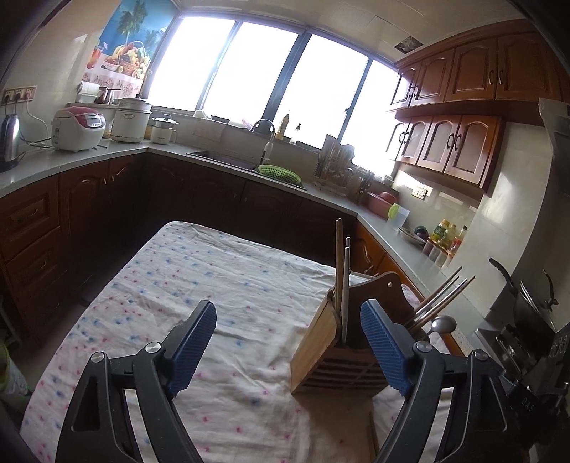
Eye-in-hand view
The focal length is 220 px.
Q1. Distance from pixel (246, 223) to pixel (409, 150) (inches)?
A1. 51 in.

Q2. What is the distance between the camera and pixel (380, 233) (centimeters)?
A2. 106 cm.

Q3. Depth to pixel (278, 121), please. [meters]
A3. 1.63 m.

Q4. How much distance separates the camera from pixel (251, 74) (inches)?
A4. 58 in.

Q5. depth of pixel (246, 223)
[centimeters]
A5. 132 cm.

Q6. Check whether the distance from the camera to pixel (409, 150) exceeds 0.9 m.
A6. Yes.

